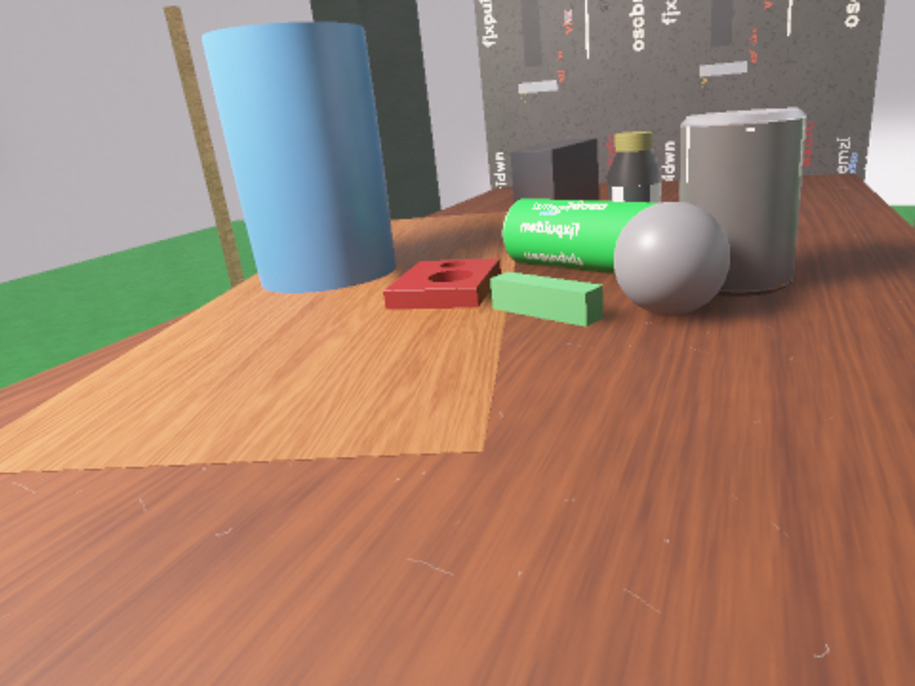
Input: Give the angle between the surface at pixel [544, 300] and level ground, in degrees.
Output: 90 degrees
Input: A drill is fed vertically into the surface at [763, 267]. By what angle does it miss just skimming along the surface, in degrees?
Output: 0 degrees
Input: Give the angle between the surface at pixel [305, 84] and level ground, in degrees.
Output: 90 degrees
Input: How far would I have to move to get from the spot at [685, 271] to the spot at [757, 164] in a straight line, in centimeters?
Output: 8.8cm
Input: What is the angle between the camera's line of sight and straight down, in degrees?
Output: 70 degrees
